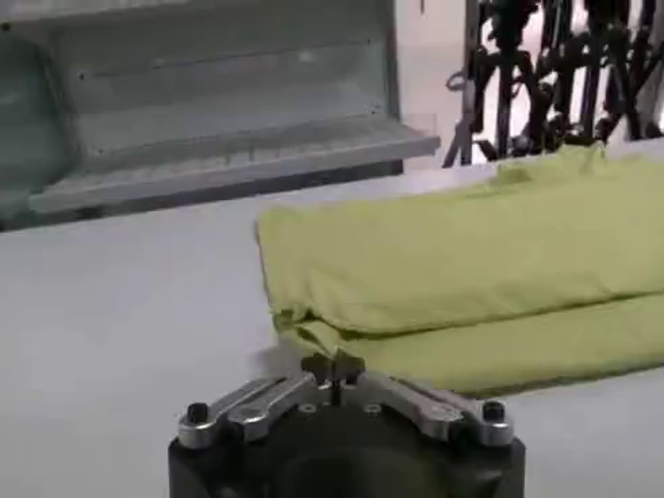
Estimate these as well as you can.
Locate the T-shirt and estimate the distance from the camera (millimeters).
(491, 292), 292 millimeters
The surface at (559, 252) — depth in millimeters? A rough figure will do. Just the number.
337
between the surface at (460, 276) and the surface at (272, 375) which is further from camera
surface at (460, 276)
